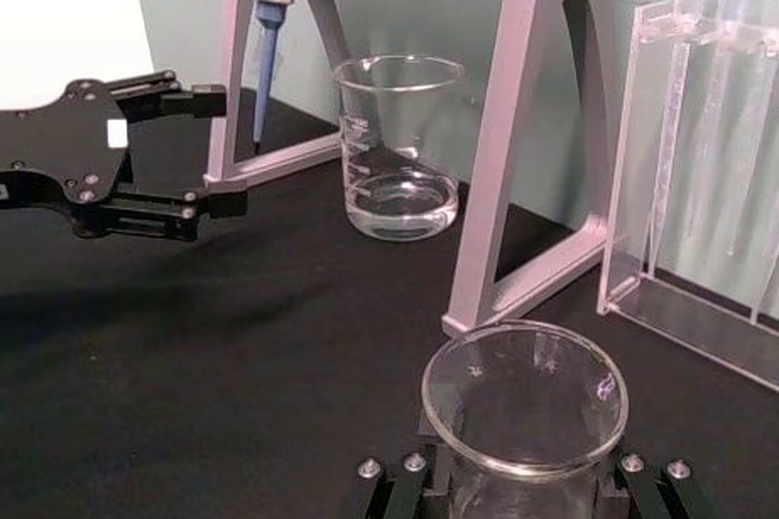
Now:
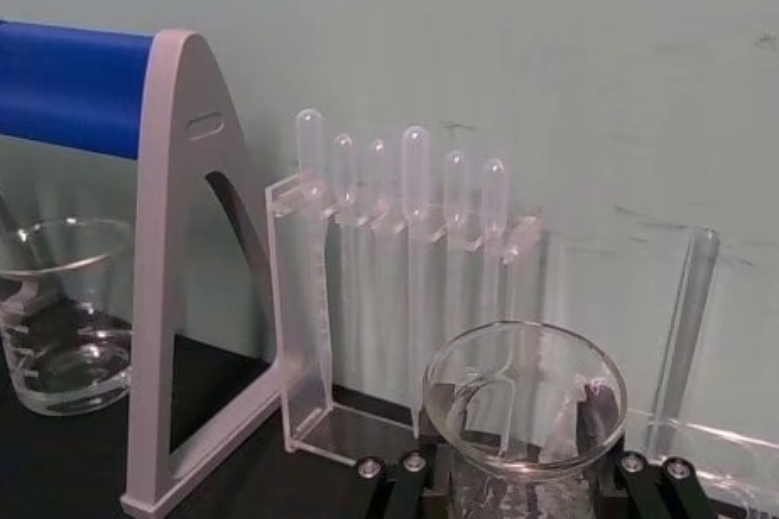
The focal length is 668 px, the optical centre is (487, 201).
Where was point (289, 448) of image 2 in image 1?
[601, 310]
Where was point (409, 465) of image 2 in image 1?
on the gripper
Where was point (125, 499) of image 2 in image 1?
[447, 318]
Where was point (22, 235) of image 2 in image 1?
[365, 64]
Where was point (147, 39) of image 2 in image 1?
out of view
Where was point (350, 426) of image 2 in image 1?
[667, 301]
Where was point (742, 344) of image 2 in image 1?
out of view
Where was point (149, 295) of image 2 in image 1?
[501, 110]
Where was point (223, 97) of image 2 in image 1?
out of view
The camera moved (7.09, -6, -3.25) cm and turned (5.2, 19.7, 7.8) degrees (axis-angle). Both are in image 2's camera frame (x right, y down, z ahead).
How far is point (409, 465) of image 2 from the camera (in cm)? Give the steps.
Match in image 1: it moves with the camera, so can't triangulate
Depth ≈ 13.9 cm
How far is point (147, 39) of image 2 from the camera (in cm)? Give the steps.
Match in image 1: out of view, so can't triangulate
Depth ≈ 35.8 cm
